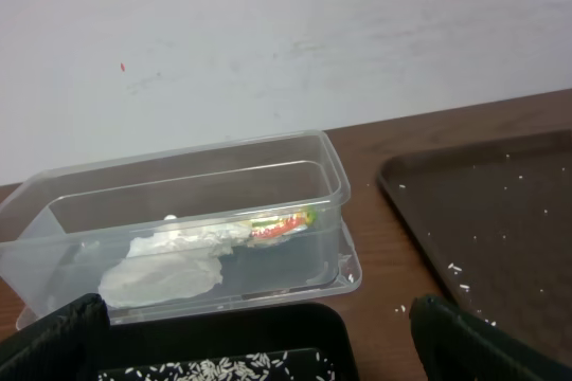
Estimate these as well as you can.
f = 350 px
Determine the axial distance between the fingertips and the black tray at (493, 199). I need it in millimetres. 259mm.
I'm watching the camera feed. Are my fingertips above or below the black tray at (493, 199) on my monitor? Below.
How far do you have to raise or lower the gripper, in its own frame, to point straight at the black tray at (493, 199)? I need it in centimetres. 9.9cm down.
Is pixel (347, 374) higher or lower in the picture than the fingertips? Lower.
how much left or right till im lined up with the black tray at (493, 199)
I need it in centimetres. 25.5cm to the right.
